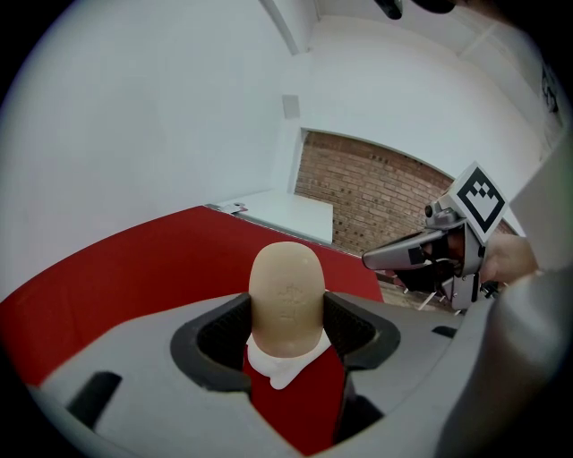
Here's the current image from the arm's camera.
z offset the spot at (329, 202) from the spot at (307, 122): 36 centimetres.
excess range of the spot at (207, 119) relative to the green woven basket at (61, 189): Green woven basket not visible.
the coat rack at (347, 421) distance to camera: Not in frame.
